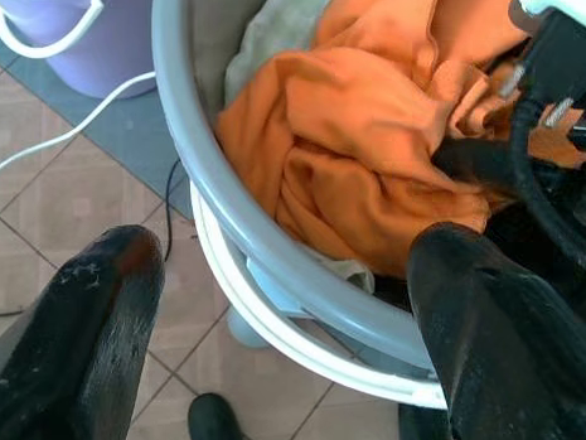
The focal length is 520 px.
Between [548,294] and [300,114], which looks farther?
[300,114]

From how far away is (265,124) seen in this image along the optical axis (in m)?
0.277

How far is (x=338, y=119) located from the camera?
0.267 metres

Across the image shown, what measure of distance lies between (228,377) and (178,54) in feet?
1.942

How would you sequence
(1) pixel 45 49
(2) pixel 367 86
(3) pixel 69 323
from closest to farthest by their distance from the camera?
1. (3) pixel 69 323
2. (2) pixel 367 86
3. (1) pixel 45 49

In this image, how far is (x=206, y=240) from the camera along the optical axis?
0.306 m

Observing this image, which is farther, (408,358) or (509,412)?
(408,358)

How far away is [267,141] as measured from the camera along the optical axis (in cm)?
27.8

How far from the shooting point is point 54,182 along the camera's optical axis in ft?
2.506

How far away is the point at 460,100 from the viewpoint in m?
0.254

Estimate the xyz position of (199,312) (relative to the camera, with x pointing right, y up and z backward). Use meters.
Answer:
(-0.137, -0.134, -0.733)

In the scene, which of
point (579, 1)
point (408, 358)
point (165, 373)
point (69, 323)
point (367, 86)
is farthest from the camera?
point (165, 373)

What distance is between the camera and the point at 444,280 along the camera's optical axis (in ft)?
0.285

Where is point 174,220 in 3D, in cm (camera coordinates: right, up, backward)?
(-18.0, 0.0, -76.0)

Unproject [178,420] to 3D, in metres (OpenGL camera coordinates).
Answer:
(-0.161, -0.280, -0.699)

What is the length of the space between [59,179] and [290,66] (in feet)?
2.002

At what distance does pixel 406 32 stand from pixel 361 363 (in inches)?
6.40

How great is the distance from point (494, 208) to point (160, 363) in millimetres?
568

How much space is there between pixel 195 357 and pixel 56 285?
687 millimetres

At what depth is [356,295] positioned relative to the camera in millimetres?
185

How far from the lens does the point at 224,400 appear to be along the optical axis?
705mm

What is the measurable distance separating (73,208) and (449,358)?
2.494ft

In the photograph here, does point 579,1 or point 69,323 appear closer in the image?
point 69,323
